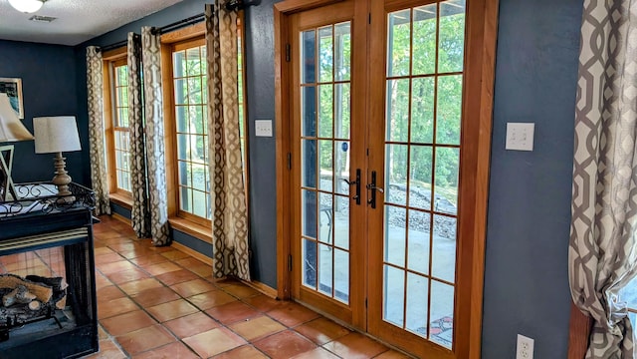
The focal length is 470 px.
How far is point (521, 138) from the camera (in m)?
2.027
